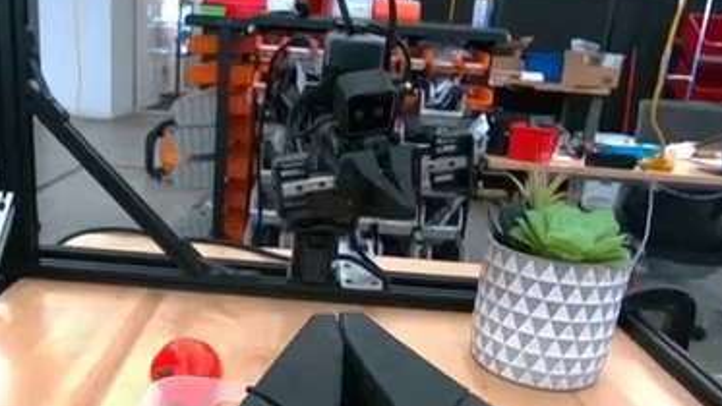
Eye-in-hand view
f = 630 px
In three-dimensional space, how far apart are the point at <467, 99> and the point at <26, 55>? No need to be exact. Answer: Between the point at <467, 99> and the point at <26, 55>, the distance is 185 centimetres.
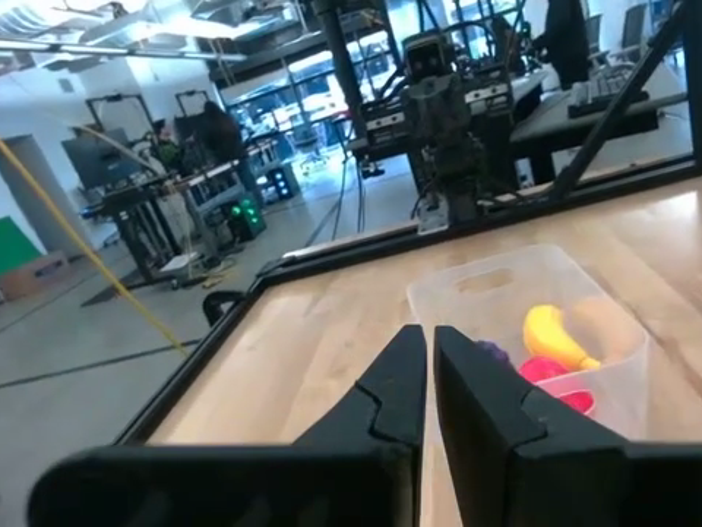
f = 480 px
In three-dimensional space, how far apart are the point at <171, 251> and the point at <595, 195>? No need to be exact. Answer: Between the point at <171, 251> and the point at <595, 195>, the distance is 377 centimetres.
